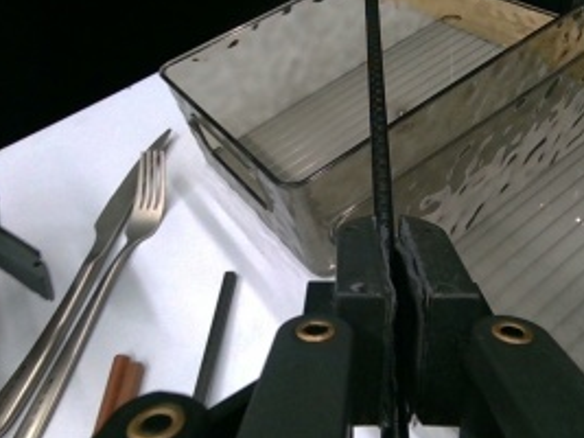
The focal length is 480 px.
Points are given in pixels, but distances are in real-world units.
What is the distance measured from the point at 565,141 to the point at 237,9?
381mm

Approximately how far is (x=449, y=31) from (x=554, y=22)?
6.13 inches

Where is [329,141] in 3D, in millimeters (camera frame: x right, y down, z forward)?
(27, -56, 339)

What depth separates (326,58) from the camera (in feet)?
1.219

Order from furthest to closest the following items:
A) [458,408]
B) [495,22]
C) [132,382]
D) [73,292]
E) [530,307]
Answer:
[495,22], [73,292], [132,382], [530,307], [458,408]

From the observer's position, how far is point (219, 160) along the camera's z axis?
30.6 cm

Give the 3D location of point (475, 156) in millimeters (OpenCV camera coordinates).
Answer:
(89, -30, 223)

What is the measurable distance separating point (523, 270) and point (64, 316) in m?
0.258

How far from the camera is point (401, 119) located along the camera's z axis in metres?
0.222

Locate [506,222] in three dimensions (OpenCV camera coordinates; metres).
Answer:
(0.122, 0.002, 0.260)

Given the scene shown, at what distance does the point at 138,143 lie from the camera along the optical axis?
0.393 metres

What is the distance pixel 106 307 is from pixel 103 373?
1.69 inches

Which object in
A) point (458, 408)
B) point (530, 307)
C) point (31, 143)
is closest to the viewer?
point (458, 408)

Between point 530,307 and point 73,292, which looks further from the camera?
point 73,292

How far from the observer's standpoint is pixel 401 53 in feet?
1.277

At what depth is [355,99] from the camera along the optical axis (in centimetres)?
36.2

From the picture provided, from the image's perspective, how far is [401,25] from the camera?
1.294 feet

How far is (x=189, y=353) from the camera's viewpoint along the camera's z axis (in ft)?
0.847

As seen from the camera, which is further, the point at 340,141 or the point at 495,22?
the point at 495,22

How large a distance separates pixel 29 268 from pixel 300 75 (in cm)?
22.6

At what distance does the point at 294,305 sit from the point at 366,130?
143mm

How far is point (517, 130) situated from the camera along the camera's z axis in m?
0.231

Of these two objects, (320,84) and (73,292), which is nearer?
(73,292)
